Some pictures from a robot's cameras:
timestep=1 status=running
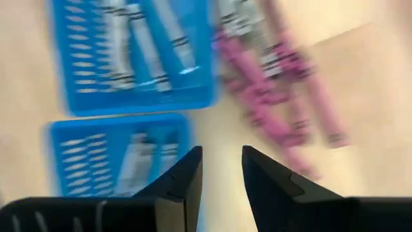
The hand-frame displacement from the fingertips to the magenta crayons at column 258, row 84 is 3.6 centimetres right, 1.9 centimetres up and 8.3 centimetres forward.
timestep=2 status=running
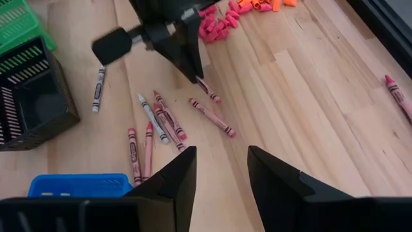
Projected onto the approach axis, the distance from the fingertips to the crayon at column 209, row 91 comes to 21.1 centimetres.
